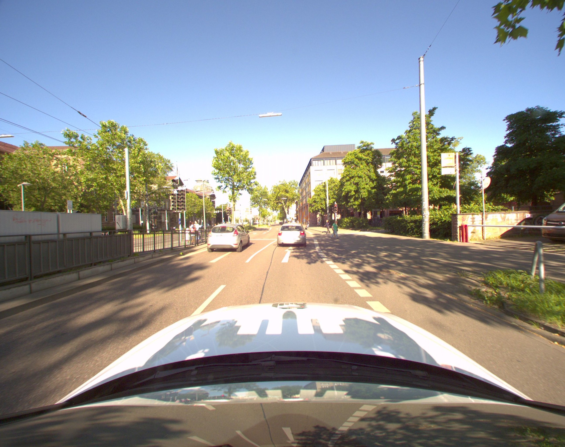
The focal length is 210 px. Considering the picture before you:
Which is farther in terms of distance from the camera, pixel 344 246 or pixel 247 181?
pixel 247 181

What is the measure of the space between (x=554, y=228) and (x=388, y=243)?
243 inches

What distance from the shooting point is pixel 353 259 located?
8477 millimetres

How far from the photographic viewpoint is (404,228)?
17.5 meters

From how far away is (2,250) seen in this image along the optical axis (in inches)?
156

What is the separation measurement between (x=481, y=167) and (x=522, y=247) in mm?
39347

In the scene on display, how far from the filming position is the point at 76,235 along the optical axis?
549 centimetres

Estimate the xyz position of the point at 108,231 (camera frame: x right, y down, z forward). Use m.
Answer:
(-5.37, 0.29, 6.37)

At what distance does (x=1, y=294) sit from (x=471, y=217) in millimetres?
17289

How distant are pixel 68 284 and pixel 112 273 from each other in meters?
1.15

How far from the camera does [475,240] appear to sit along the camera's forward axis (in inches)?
453

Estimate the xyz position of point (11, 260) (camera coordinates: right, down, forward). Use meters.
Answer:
(-5.27, 0.73, 4.04)

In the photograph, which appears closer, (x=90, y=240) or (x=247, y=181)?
(x=90, y=240)

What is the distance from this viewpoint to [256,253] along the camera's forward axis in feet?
34.1

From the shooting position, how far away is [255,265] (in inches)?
299

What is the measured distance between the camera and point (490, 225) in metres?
11.7

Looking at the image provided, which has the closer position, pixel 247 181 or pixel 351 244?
pixel 351 244

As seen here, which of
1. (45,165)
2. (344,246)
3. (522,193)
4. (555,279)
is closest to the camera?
(555,279)

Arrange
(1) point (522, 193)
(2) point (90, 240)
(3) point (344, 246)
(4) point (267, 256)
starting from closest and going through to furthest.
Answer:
1. (2) point (90, 240)
2. (4) point (267, 256)
3. (3) point (344, 246)
4. (1) point (522, 193)

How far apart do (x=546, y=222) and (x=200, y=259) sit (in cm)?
1525

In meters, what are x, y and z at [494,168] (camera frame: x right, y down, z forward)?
(19.40, -4.94, 19.76)

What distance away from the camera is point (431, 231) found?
1566 cm

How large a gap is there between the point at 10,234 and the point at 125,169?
417 centimetres
